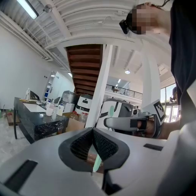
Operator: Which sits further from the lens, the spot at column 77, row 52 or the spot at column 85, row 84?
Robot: The spot at column 85, row 84.
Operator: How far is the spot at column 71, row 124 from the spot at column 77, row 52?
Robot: 2.19 m.
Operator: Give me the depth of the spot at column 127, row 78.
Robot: 6.11 m.
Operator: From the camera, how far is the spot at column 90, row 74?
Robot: 2.09 m.
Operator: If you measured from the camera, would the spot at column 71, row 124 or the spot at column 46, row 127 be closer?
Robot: The spot at column 46, row 127.
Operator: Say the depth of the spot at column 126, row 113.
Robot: 1.09 m.
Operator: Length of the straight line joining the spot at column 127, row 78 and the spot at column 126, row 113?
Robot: 6.26 m.
